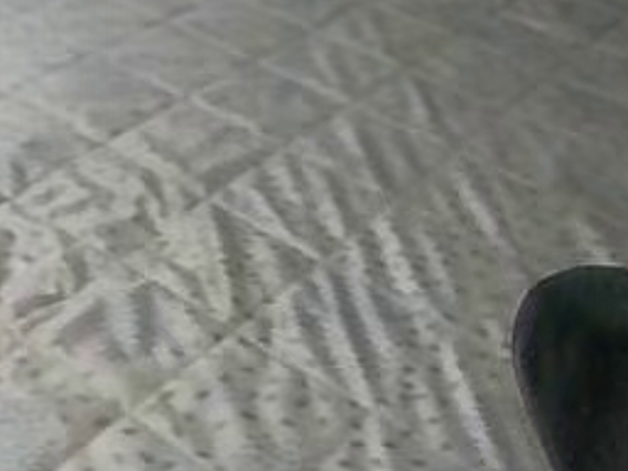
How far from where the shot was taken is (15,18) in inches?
33.60

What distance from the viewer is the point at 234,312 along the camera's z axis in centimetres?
61.8

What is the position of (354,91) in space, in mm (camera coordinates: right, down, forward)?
(31, -119, 852)

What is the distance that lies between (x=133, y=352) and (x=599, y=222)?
1.215 feet

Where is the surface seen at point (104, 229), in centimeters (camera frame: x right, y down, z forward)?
(-13.9, -0.4, 65.6)

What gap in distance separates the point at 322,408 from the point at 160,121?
0.298 meters

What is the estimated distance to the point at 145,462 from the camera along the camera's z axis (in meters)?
0.515

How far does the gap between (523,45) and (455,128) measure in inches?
7.32

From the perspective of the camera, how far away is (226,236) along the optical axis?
26.48 inches

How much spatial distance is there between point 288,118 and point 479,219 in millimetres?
169

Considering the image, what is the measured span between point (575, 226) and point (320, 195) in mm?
185

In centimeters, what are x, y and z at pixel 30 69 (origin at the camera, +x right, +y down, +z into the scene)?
(-23.0, -13.5, 79.3)

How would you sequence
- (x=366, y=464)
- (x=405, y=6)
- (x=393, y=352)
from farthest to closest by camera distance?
(x=405, y=6) → (x=393, y=352) → (x=366, y=464)

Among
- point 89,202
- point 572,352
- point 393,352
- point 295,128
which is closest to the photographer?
point 572,352

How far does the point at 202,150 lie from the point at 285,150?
64mm

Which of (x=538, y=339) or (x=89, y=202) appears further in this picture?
(x=89, y=202)

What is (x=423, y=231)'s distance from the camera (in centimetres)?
71.7

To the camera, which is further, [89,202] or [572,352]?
[89,202]

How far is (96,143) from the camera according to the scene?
0.730 metres

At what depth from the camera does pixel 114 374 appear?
558 mm

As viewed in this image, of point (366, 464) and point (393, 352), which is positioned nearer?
point (366, 464)

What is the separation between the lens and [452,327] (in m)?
0.644

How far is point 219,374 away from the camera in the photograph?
574 mm
